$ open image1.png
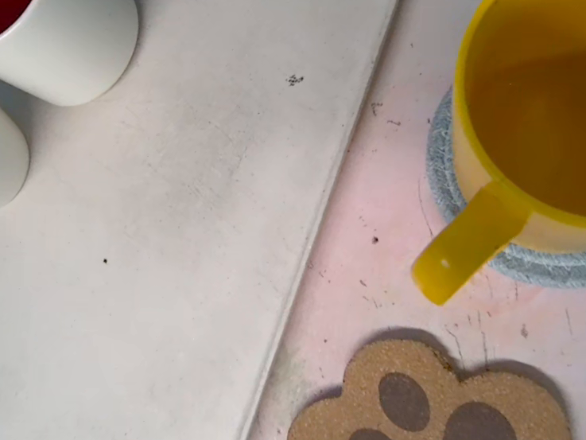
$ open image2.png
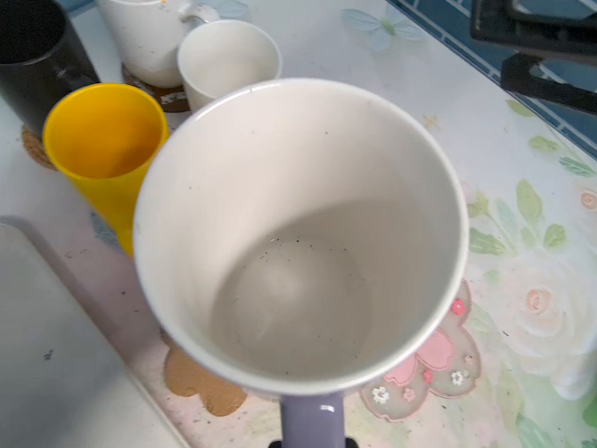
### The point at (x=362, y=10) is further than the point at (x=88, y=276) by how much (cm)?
Roughly 18.6 cm farther from the camera.

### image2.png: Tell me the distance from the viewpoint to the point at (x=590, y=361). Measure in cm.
Estimated at 32.3 cm.

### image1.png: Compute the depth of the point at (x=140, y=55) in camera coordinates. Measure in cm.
31.5 cm or so.

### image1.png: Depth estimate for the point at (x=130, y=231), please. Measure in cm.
30.0 cm or so.

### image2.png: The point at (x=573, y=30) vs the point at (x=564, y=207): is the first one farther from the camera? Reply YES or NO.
NO

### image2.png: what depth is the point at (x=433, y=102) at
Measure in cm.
Depth: 44.7 cm.

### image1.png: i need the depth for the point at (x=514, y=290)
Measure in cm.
Roughly 24.6 cm.

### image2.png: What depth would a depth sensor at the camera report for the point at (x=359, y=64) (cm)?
I'd say 46.3 cm.

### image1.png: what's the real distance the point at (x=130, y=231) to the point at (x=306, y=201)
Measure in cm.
They're about 10.2 cm apart.

